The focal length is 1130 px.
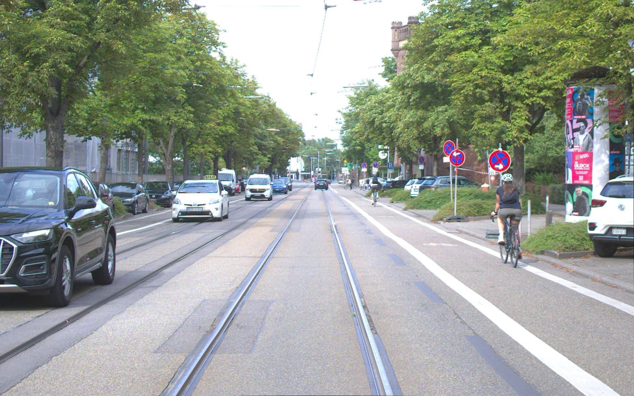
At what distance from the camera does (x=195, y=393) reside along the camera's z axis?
8199mm

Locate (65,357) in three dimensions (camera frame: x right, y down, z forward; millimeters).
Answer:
(-2062, 1348, 9375)

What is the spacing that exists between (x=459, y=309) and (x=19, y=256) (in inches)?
203

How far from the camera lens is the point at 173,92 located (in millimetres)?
56019

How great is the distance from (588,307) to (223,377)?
6.52 meters

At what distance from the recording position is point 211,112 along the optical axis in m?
79.6

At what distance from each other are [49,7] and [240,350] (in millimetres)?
29578

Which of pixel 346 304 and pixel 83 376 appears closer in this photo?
pixel 83 376

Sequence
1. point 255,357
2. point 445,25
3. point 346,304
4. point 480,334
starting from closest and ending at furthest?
point 255,357, point 480,334, point 346,304, point 445,25

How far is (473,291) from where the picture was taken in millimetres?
15540

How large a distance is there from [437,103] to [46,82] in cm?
4300

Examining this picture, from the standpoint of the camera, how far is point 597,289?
1620cm

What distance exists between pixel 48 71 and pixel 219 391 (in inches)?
1058

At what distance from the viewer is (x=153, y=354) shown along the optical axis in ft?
31.8

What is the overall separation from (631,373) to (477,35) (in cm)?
3489

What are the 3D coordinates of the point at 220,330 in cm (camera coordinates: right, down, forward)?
(-94, 136, 1133)

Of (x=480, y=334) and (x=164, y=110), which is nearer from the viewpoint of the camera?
(x=480, y=334)

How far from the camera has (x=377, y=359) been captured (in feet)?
31.3

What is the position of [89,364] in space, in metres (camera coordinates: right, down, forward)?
(-1.82, 1.37, 9.13)

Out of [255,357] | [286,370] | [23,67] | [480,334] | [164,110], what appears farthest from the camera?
[164,110]

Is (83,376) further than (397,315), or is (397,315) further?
(397,315)

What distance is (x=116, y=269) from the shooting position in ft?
53.4

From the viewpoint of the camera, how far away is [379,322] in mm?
12013
